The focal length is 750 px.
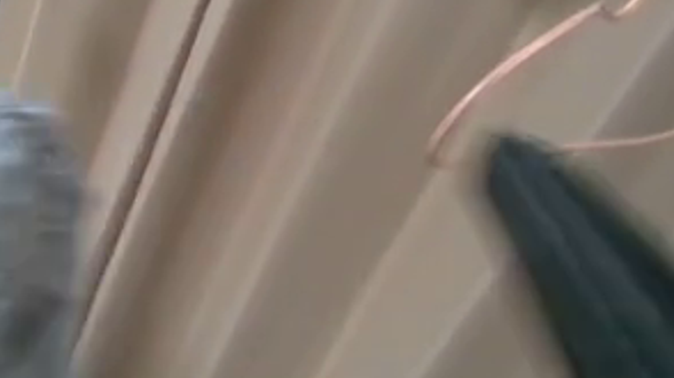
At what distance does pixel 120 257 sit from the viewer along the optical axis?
0.800 meters

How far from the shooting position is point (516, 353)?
0.696 metres

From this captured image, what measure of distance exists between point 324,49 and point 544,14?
18.2 cm

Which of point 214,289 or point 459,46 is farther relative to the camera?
point 214,289

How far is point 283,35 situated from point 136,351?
1.386 ft

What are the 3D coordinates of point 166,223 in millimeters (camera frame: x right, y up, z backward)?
(-180, -37, -774)

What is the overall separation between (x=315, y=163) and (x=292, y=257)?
9.5 centimetres

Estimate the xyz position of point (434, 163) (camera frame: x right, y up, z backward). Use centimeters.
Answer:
(7.8, 2.1, -65.8)

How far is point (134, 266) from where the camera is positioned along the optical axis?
0.803 meters

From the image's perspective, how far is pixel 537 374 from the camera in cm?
70.2

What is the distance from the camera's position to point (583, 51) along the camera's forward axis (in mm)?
603

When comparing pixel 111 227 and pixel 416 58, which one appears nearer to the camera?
pixel 416 58

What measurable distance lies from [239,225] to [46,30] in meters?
0.283

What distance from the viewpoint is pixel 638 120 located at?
23.72 inches

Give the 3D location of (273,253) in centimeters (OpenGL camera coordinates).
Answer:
(-6.3, -6.3, -73.5)

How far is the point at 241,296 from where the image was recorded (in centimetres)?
77.2

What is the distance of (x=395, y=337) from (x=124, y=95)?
1.216 ft

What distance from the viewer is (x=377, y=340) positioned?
0.747m

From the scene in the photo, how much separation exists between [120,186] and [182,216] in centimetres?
8.3

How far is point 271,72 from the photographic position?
697mm
